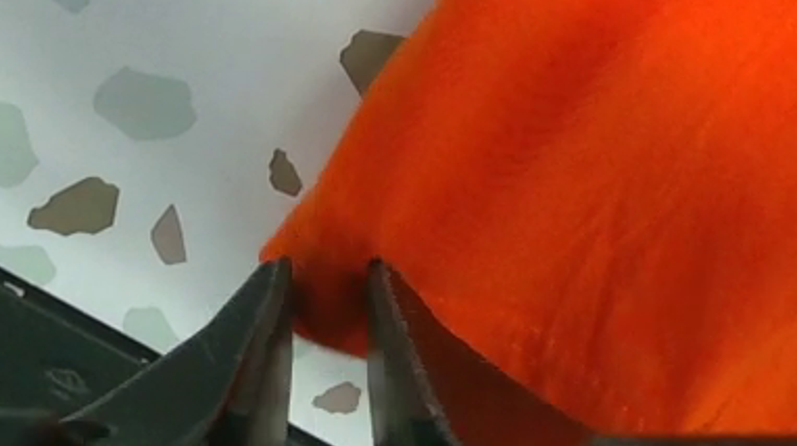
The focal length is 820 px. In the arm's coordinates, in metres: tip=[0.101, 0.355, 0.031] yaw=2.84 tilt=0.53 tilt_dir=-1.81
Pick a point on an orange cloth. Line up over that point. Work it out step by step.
Orange cloth: at (666, 159)
Going straight down, the gripper lands at: (328, 255)
Error right in the image ≈ 0.063 m
Error up in the image ≈ 0.020 m
Image right, in the arm's axes = (cos(yaw), sin(yaw)) = (cos(2.84), sin(2.84)) = (-0.955, 0.297)
Image up, in the arm's axes = (-sin(yaw), cos(yaw)) = (-0.297, -0.955)
Move = error right × image right + error up × image up = 0.063 × (-0.955, 0.297) + 0.020 × (-0.297, -0.955) = (-0.066, 0.000) m
New position = tip + move = (0.101, 0.355) + (-0.066, 0.000) = (0.035, 0.355) m
Distance to move = √((-0.066)² + 0.000²) = 0.066 m
Lined up before the move (within 0.02 m)? 0.066 ≥ 0.02, so no
